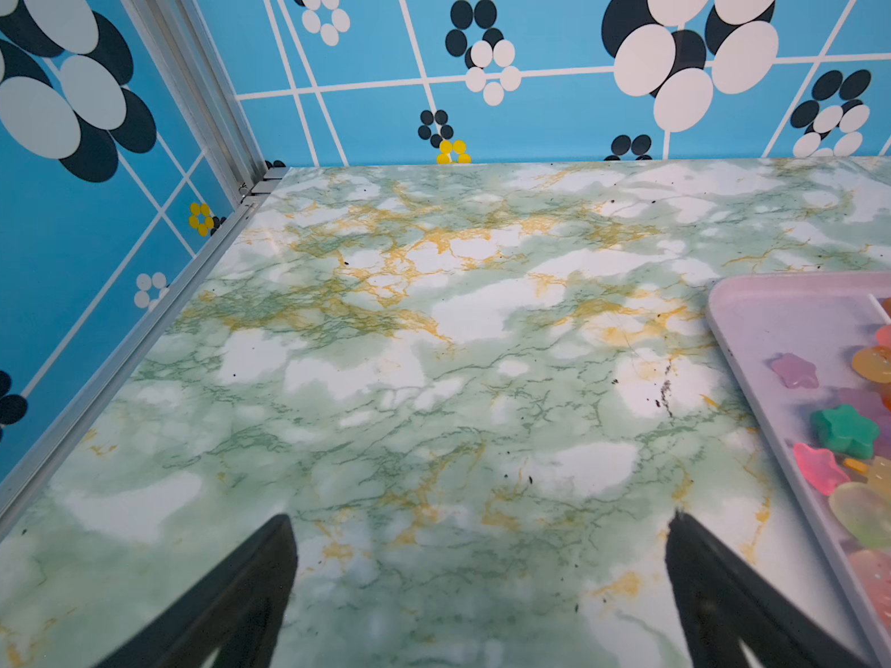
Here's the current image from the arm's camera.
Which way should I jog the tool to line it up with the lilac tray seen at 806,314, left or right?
Right.
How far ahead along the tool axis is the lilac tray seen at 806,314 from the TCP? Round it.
0.15 meters.
